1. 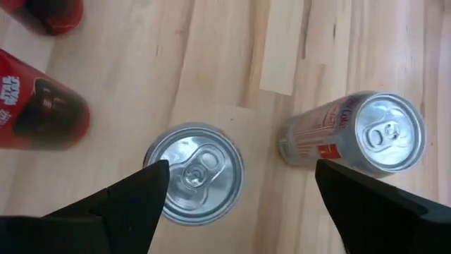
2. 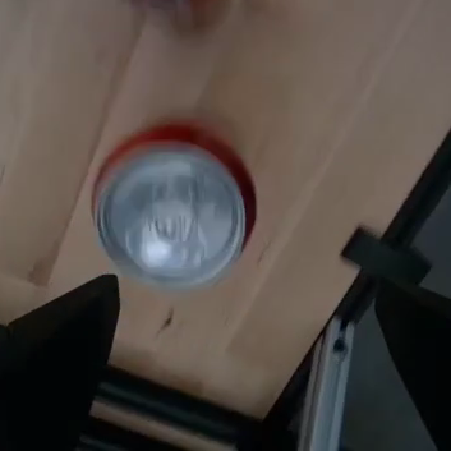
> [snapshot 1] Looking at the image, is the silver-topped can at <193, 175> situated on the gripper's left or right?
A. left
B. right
A. left
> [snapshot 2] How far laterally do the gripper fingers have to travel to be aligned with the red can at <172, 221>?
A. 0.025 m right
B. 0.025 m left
B. 0.025 m left
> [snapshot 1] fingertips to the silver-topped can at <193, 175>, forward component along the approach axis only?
0.014 m
